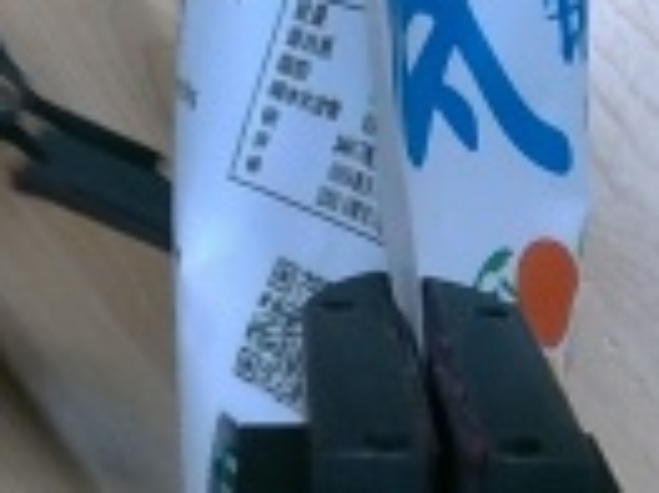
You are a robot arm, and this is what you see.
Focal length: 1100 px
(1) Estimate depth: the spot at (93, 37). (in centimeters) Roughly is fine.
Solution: 26 cm, roughly.
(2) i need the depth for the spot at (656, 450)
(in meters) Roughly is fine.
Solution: It's about 0.25 m away.
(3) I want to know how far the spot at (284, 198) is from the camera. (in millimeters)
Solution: 127 mm, roughly.
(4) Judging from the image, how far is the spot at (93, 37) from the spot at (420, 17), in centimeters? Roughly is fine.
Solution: I get 16 cm.
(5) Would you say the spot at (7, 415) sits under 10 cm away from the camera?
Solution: Nope
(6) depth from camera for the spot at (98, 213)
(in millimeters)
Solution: Close to 182 mm.
